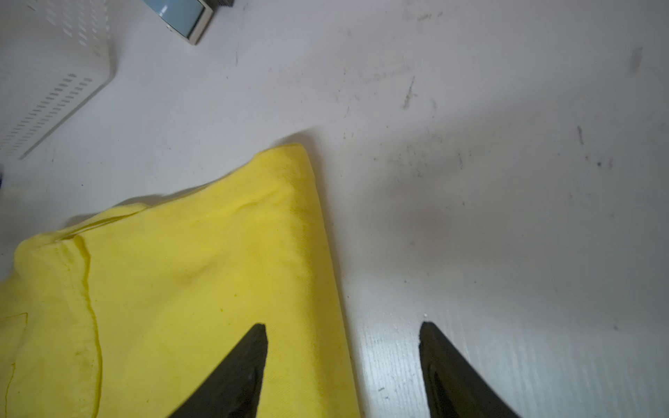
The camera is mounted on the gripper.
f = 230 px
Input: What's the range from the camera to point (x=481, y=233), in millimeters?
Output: 146 mm.
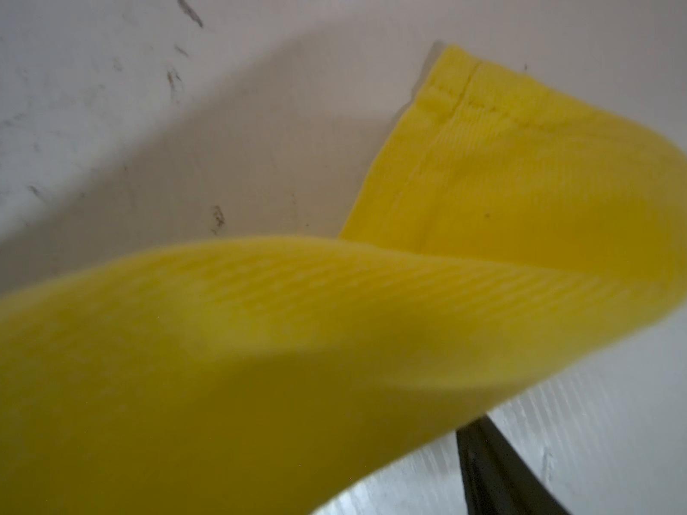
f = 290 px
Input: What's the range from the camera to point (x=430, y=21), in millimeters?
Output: 100 mm.
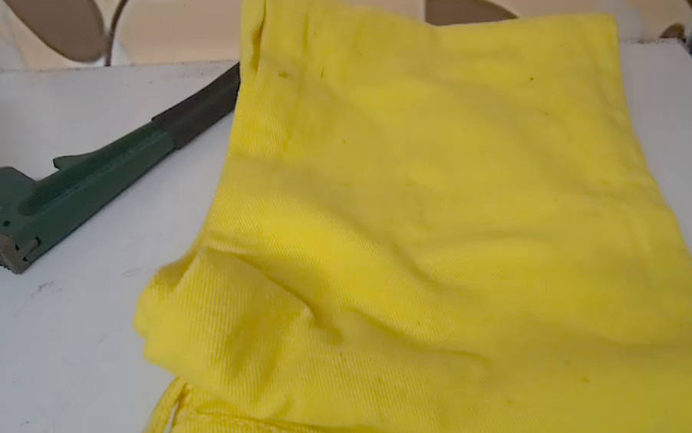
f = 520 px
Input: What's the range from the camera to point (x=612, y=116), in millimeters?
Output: 325 mm.
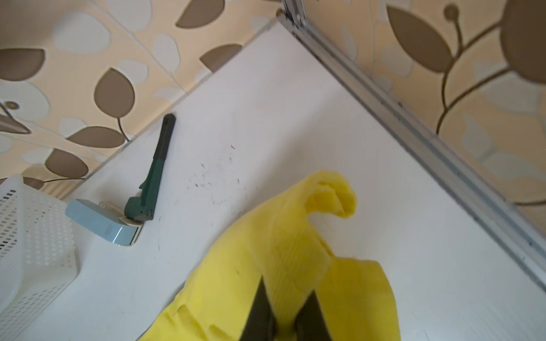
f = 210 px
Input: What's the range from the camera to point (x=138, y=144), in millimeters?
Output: 523 mm.
